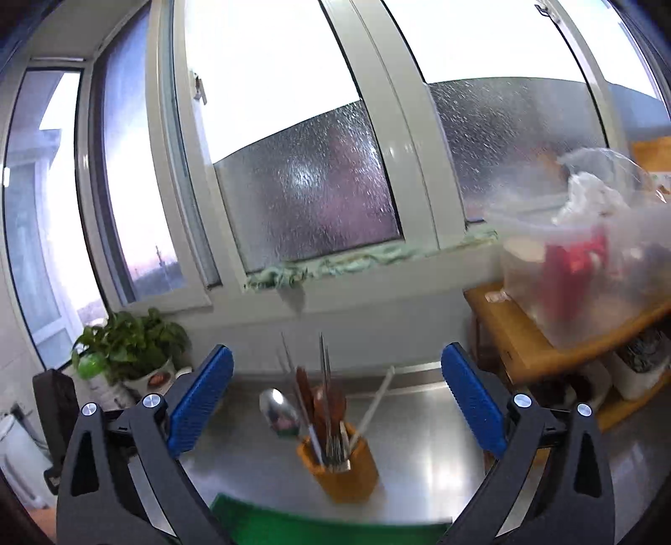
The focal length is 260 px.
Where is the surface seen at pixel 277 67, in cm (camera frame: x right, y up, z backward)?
(-11.3, 41.0, -37.4)

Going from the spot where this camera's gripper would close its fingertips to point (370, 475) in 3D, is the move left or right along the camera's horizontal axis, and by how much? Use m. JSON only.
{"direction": "right", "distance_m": 0.043}

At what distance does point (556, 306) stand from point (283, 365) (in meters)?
0.510

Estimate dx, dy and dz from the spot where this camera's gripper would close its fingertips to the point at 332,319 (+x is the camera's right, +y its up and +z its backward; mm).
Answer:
(-7, -43, -338)

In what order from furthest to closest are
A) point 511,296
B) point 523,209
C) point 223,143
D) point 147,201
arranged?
point 147,201 → point 223,143 → point 523,209 → point 511,296

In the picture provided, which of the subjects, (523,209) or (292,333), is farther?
(292,333)

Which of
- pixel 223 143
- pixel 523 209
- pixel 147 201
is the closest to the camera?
pixel 523 209

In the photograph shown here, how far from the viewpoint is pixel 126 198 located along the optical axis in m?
0.530

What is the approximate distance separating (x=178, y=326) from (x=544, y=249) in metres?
0.738

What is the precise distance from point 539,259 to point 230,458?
56.6cm

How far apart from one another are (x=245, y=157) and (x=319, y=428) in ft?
1.577

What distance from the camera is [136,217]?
0.539 meters

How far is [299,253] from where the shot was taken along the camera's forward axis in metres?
0.489

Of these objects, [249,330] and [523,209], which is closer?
[523,209]

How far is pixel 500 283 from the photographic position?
1.170 ft

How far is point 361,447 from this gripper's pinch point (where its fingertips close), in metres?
0.208

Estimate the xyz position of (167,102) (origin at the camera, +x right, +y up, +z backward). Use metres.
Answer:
(-0.383, 0.394, -0.392)

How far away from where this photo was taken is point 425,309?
0.421 meters

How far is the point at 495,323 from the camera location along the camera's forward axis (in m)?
0.264

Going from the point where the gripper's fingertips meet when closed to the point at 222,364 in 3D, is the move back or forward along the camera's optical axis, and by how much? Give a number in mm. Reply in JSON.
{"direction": "back", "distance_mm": 33}

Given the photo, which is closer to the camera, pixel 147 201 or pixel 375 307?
pixel 375 307

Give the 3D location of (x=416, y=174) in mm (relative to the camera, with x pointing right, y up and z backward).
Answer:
(135, 169, -390)

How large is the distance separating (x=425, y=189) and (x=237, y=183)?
356mm

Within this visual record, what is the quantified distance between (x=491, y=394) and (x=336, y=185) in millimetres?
418

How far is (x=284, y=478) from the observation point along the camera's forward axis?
1.033 ft

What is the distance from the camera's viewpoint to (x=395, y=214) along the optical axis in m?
0.425

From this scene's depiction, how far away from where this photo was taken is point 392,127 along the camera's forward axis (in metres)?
0.373
